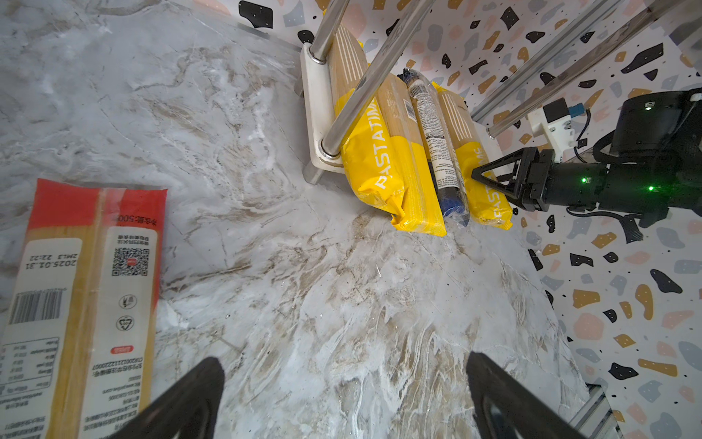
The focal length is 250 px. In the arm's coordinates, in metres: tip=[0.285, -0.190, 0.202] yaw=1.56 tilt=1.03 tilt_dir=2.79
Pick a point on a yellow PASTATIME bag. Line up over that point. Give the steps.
Yellow PASTATIME bag: at (491, 209)
Spot straight below the gripper: (248, 371)
Error right in the image ≈ 0.317 m
Error up in the image ≈ 0.210 m
Image right, in the arm's axes = (cos(yaw), sin(yaw)) = (cos(1.56), sin(1.56)) = (0.011, 1.000)
Image up, in the arm's axes = (-sin(yaw), cos(yaw)) = (-1.000, 0.011)
Move = error right × image right + error up × image up = 0.317 × (0.011, 1.000) + 0.210 × (-1.000, 0.011) = (-0.207, 0.319) m
Goal = tip + move = (0.285, -0.190) + (-0.207, 0.319) = (0.078, 0.129) m
Distance to move = √((-0.207)² + 0.319²) = 0.380 m
Lined up before moving (within 0.02 m)? 0.380 ≥ 0.02, so no
